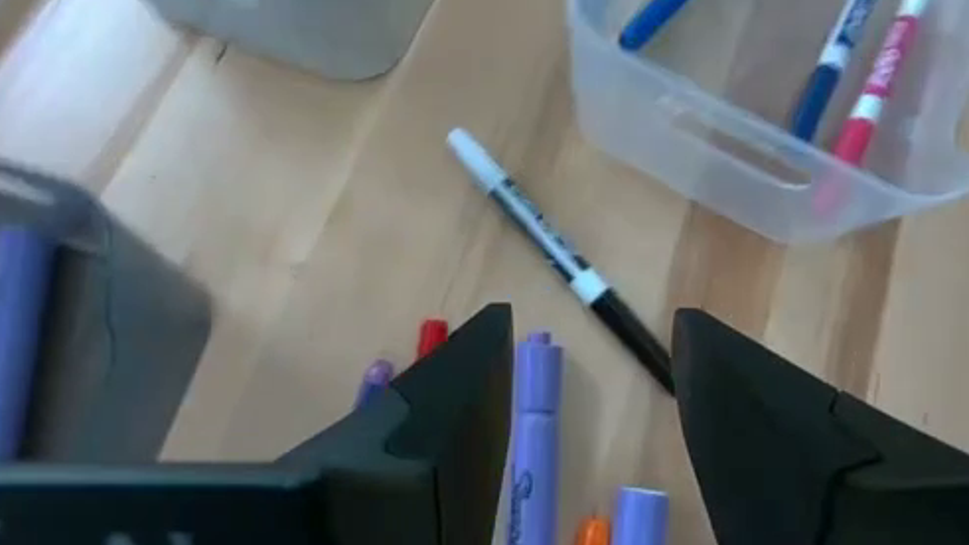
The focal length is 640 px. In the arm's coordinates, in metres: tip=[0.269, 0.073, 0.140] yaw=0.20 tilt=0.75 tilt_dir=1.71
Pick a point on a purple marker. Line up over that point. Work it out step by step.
Purple marker: pixel (537, 449)
Where the gripper would land: (558, 423)
Error right in the image ≈ -0.008 m
Error up in the image ≈ -0.009 m
Image right, in the arm's axes = (cos(yaw), sin(yaw)) = (cos(0.20), sin(0.20)) = (0.980, 0.199)
Image up, in the arm's axes = (-sin(yaw), cos(yaw)) = (-0.199, 0.980)
Move = error right · image right + error up · image up = -0.008 · (0.980, 0.199) + (-0.009) · (-0.199, 0.980) = (-0.006, -0.010) m
Target = tip + move = (0.269, 0.073) + (-0.006, -0.010) = (0.263, 0.063) m
Length of the move = √((-0.006)² + (-0.010)²) = 0.012 m
Lined up before the move (within 0.02 m)? 0.012 < 0.02, so yes
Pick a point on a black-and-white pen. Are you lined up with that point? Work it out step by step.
Black-and-white pen: pixel (553, 253)
Where the gripper would land: (558, 423)
Error right in the image ≈ -0.002 m
Error up in the image ≈ 0.063 m
Image right, in the arm's axes = (cos(yaw), sin(yaw)) = (cos(0.20), sin(0.20)) = (0.980, 0.199)
Image up, in the arm's axes = (-sin(yaw), cos(yaw)) = (-0.199, 0.980)
Move = error right · image right + error up · image up = -0.002 · (0.980, 0.199) + 0.063 · (-0.199, 0.980) = (-0.014, 0.061) m
Target = tip + move = (0.269, 0.073) + (-0.014, 0.061) = (0.255, 0.134) m
Length of the move = √((-0.014)² + 0.061²) = 0.063 m
Lined up (within 0.02 m)? 0.063 ≥ 0.02, so no
